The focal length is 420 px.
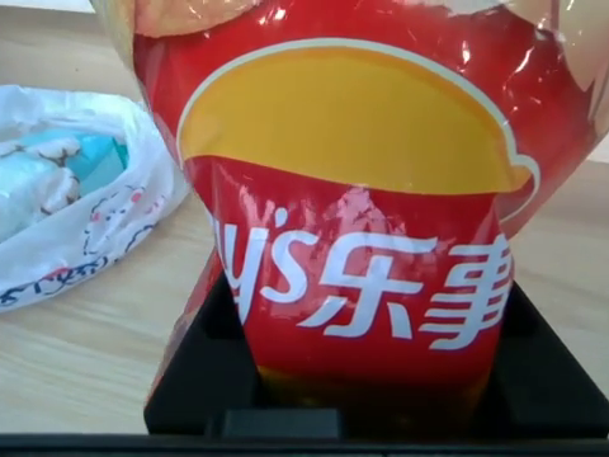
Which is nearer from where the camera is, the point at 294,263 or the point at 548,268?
the point at 294,263

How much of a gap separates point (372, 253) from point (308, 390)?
0.096ft

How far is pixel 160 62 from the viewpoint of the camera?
70 mm

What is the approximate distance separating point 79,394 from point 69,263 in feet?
0.353

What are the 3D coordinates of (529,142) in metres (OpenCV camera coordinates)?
(0.034, -0.013, 0.060)

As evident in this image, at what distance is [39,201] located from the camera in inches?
15.48

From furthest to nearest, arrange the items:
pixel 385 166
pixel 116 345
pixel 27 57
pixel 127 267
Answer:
pixel 27 57 > pixel 127 267 > pixel 116 345 > pixel 385 166

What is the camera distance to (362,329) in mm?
66

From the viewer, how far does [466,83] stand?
0.057 meters

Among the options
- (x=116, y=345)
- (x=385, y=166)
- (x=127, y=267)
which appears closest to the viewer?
(x=385, y=166)

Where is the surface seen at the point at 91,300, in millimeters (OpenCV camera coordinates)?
(-176, 60, 352)

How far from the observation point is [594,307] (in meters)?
0.340

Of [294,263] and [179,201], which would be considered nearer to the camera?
[294,263]

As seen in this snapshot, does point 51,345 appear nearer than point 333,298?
No

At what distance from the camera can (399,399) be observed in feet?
0.236

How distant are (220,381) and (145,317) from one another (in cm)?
29.1

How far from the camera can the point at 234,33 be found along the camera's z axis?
0.061 meters

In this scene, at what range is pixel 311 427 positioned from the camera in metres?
0.061

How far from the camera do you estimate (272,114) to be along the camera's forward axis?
6.1cm

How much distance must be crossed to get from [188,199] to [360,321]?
42.2 cm

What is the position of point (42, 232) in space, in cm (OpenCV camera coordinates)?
(-20.7, 0.4, 33.6)

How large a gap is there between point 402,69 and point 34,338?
361mm

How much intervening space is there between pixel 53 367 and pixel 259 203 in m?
0.314
